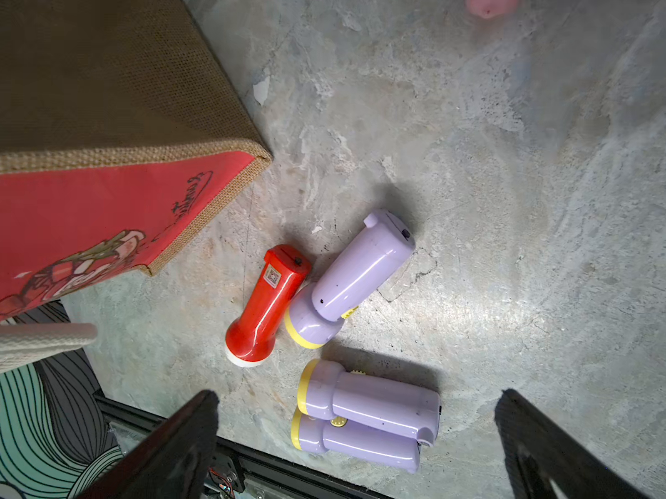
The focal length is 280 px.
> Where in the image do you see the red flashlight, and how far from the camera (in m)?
column 266, row 302, 0.249 m
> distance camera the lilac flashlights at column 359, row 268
~0.194 m
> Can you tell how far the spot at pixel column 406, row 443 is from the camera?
~0.235 m
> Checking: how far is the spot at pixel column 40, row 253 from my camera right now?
~0.175 m
